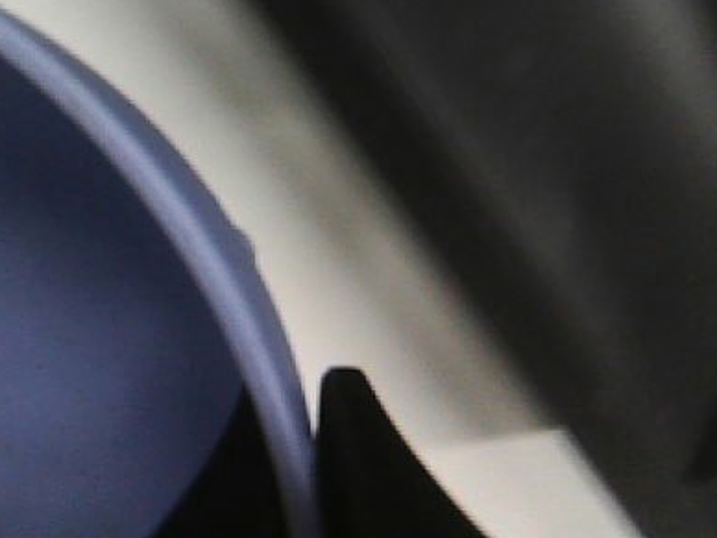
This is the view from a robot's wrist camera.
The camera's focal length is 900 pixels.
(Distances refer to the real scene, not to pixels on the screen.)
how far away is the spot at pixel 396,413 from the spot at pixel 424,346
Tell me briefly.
Looks like 0.036m.
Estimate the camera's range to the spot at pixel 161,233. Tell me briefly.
0.139m.
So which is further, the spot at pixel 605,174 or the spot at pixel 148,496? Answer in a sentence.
I'd go with the spot at pixel 605,174.
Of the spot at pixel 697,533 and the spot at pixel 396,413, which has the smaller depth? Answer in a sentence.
That's the spot at pixel 697,533.
